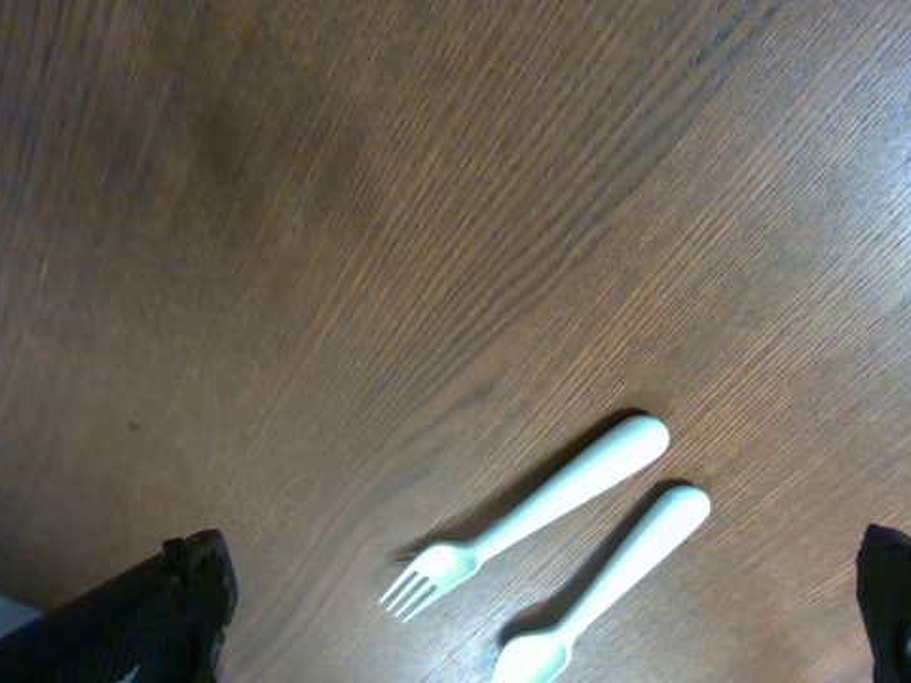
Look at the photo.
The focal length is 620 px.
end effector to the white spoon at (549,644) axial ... 14 cm
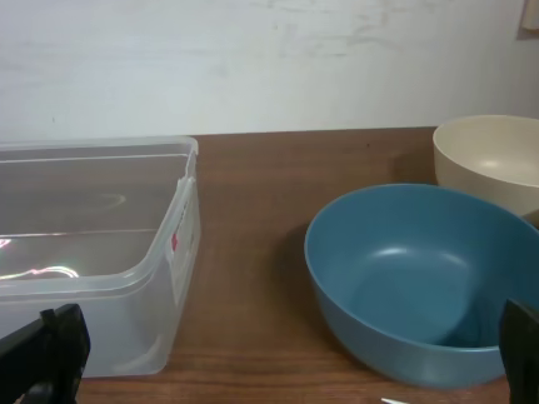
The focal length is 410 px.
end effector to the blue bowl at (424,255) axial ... 22 cm
